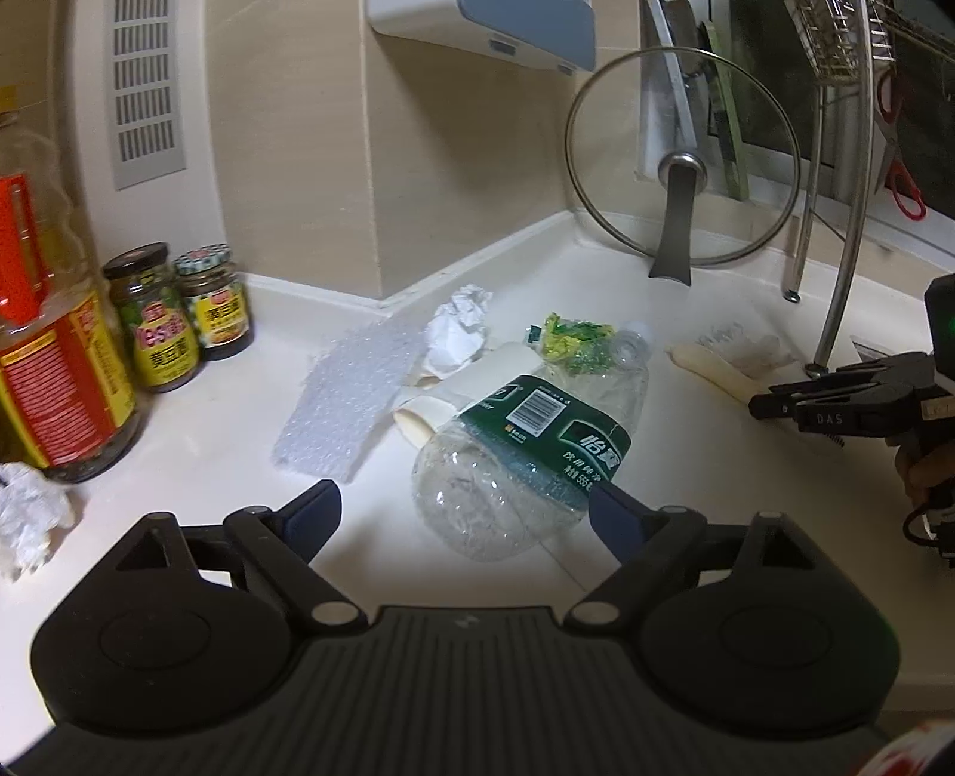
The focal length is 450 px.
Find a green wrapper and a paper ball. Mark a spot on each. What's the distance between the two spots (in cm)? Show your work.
Green wrapper: pixel (573, 341), depth: about 33.9 cm
Paper ball: pixel (460, 328), depth: about 34.2 cm
Difference across the image: about 8.8 cm
Depth difference = 34.2 - 33.9 = 0.3 cm
Straight-line distance = sqrt(difference across the image^2 + depth difference^2) = sqrt(8.8^2 + 0.3^2) = 8.8 cm
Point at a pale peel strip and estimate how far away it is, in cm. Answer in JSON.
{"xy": [710, 370], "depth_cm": 34.9}
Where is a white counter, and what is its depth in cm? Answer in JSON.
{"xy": [197, 453], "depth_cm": 27.8}
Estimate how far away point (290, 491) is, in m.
0.25
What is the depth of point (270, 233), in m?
0.37
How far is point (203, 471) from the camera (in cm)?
26.2
